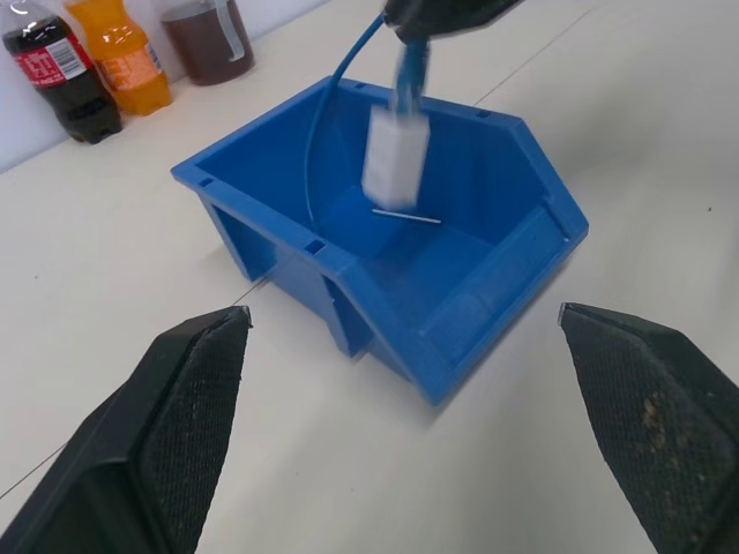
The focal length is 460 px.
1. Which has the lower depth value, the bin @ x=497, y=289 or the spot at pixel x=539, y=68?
the bin @ x=497, y=289
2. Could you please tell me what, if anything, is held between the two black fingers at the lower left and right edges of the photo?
Nothing
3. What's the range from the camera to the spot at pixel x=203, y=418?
7.6 cm, roughly.
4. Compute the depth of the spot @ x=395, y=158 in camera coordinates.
Somewhere near 19.8 cm.
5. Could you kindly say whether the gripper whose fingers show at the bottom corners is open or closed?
Open
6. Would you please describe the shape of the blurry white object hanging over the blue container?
Roughly rectangular
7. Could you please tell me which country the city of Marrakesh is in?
Morocco
